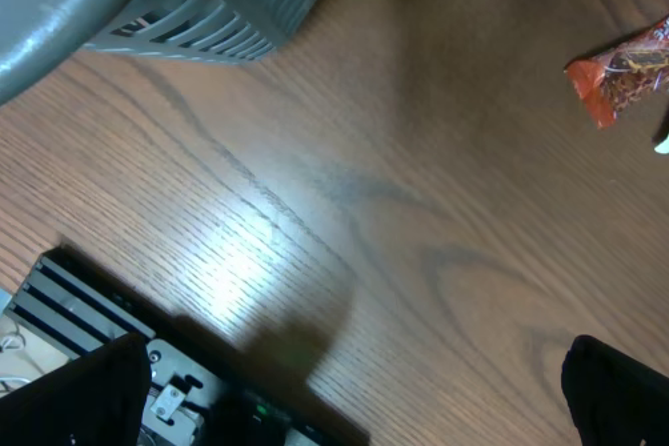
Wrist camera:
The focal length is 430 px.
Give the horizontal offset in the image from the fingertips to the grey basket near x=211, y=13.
left 4.7 centimeters

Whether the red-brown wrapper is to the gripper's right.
yep

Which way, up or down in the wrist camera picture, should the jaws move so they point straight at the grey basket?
up

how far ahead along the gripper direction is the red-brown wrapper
24.6 centimeters

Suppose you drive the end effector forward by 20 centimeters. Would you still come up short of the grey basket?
nope

